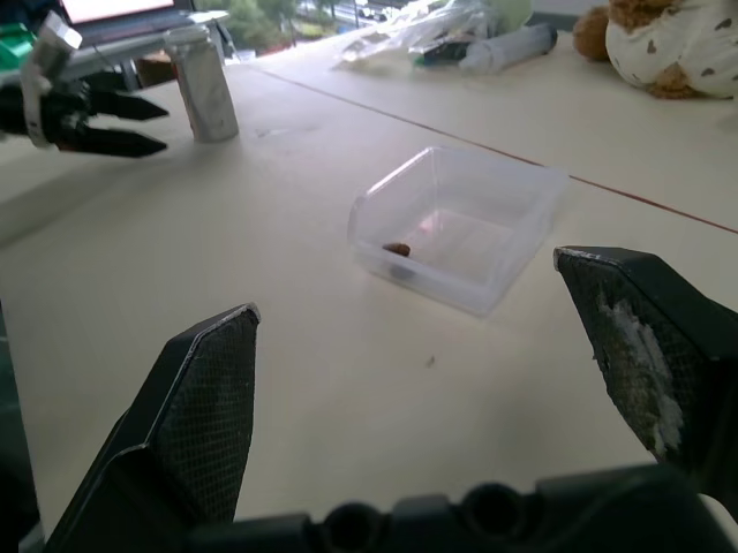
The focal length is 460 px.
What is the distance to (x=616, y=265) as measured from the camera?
0.250 feet

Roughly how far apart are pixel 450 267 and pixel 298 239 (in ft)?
0.331

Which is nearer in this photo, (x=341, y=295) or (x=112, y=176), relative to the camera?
(x=341, y=295)

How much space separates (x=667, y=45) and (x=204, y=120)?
42.2 centimetres

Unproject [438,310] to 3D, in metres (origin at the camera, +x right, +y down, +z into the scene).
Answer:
(0.039, 0.018, 0.243)

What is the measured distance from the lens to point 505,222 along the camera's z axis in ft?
0.985

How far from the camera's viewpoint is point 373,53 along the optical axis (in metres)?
0.618

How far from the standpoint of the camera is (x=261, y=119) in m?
0.482

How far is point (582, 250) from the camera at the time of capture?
3.61 inches

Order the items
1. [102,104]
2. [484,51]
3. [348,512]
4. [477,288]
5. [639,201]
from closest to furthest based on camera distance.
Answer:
[348,512] → [477,288] → [639,201] → [102,104] → [484,51]

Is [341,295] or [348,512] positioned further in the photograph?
[341,295]

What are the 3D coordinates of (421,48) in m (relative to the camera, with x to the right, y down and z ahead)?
(0.068, -0.286, 0.562)

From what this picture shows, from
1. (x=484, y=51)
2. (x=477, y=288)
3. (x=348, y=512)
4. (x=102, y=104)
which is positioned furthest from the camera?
(x=484, y=51)

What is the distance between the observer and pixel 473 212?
311 mm

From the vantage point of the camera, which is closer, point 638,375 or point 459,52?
point 638,375

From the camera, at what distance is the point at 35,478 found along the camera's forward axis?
181 millimetres

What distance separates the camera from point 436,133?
0.431 meters

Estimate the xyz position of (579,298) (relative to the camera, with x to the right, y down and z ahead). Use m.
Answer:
(0.043, 0.004, 0.092)

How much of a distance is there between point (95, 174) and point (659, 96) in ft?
1.700

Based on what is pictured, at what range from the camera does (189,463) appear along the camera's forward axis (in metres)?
0.064

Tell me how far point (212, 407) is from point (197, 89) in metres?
0.424

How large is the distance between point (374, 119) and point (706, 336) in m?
0.446

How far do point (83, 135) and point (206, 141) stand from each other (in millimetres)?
106
